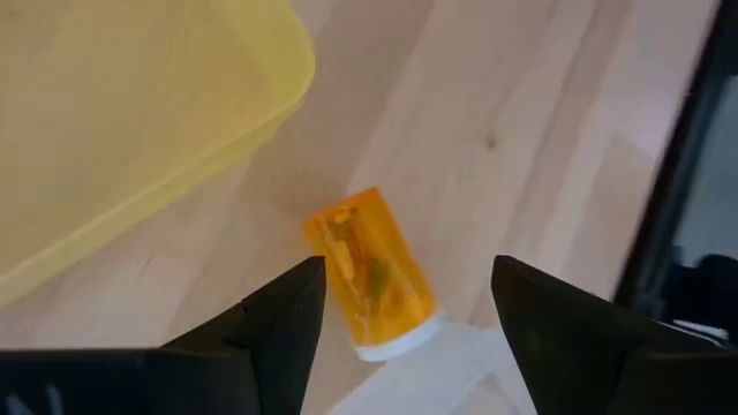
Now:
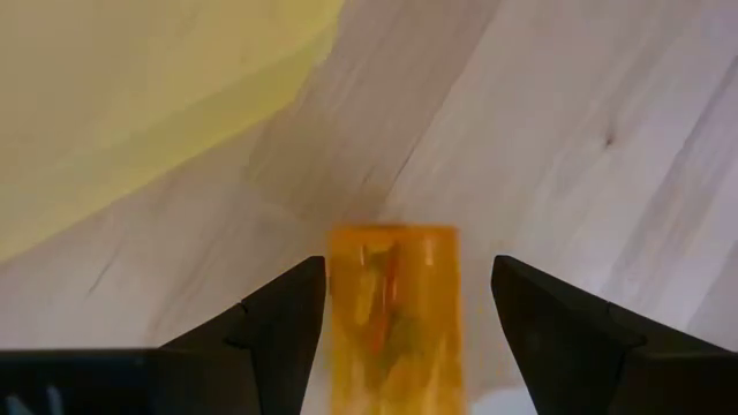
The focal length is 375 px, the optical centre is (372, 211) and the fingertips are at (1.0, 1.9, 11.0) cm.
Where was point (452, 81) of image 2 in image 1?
[380, 111]
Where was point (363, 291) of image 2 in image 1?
[342, 256]
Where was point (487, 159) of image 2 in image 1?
[409, 164]
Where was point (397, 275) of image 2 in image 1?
[358, 234]
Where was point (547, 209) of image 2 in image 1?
[453, 195]
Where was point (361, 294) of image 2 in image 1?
[341, 258]
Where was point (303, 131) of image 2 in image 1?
[280, 156]
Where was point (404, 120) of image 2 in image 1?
[349, 141]
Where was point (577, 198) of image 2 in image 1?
[473, 186]
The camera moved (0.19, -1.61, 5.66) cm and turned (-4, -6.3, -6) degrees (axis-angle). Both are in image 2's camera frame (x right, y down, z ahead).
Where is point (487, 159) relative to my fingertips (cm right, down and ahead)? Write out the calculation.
Match in image 1: (409, 164)
Lens distortion: small
Without the rotation = (409, 164) rotated by (4, 6.3, 6) degrees = (458, 143)
Disparity in x = 458 - 487 = -29 px
Pixels from centre = 458 - 372 = 86 px
Depth = (focal length * move right - pixels from centre * move ahead) / disparity = (375 * 0.19 - 86 * 5.66) / (-29) = (71.25 - 486.76) / (-29) = -415.51 / (-29) = 14.3 cm
Right of the camera = (x - centre x) * depth / focal length = (487 - 372) * 14.3 / 375 = 4.4 cm
Down from the camera = (y - centre y) * depth / focal length = (159 - 211) * 14.3 / 375 = -2.0 cm
Offset = (right, down, depth) - fingertips = (4.4, -2.0, 14.3) - (1.0, 1.9, 11.0) = (3.4, -3.9, 3.3) cm
Between the fingers? no
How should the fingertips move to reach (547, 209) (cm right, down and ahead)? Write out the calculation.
Match in image 1: (453, 195)
Lens distortion: small
Without the rotation = (453, 195) rotated by (4, 6.3, 6) degrees = (501, 179)
Disparity in x = 501 - 547 = -46 px
Pixels from centre = 501 - 372 = 129 px
Depth = (focal length * move right - pixels from centre * move ahead) / disparity = (375 * 0.19 - 129 * 5.66) / (-46) = (71.25 - 730.14) / (-46) = -658.89 / (-46) = 14.3 cm
Right of the camera = (x - centre x) * depth / focal length = (547 - 372) * 14.3 / 375 = 6.7 cm
Down from the camera = (y - centre y) * depth / focal length = (209 - 211) * 14.3 / 375 = -0.1 cm
Offset = (right, down, depth) - fingertips = (6.7, -0.1, 14.3) - (1.0, 1.9, 11.0) = (5.7, -2.0, 3.3) cm
Between the fingers? no
